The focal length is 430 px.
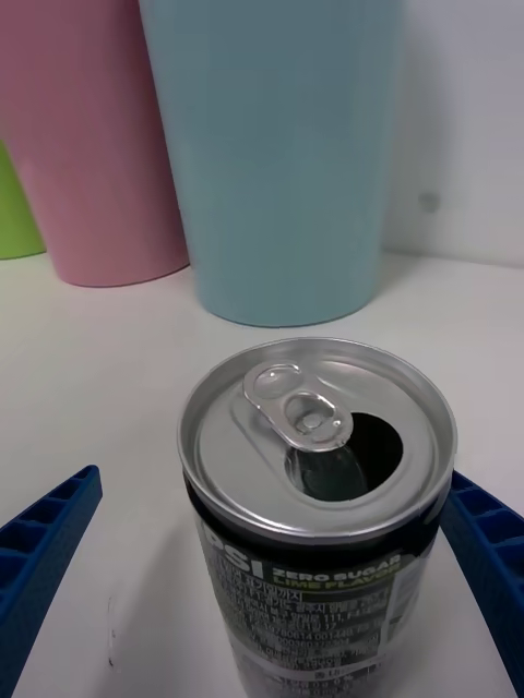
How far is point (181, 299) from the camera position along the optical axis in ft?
1.146

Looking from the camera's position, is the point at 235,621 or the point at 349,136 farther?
the point at 349,136

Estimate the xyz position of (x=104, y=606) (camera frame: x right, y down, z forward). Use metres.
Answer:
(-0.056, 0.093, 0.154)

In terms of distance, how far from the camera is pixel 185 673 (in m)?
0.136

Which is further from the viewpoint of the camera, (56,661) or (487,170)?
(487,170)

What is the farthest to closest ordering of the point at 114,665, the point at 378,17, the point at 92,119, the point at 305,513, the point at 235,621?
the point at 92,119 > the point at 378,17 > the point at 114,665 > the point at 235,621 > the point at 305,513

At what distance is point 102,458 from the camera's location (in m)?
0.214

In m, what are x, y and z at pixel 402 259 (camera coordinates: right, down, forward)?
(0.130, -0.084, 0.384)

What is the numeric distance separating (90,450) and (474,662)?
0.597 feet

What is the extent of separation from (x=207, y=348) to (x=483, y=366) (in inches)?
6.70

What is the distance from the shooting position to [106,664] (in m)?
0.139

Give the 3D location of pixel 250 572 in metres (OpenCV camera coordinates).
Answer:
(-0.001, 0.038, 0.073)

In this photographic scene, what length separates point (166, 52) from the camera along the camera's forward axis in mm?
225

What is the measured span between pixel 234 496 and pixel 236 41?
0.724ft

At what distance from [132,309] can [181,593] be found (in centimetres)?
23.3

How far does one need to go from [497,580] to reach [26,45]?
36.5cm

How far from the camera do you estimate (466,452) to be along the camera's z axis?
20.1cm

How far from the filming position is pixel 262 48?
0.206 m

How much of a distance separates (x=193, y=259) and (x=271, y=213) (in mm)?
78

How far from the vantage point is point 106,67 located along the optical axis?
286mm

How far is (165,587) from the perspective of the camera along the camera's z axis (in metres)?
0.159

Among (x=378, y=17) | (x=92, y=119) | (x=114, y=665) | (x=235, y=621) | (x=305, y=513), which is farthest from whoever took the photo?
(x=92, y=119)

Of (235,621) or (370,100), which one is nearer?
(235,621)
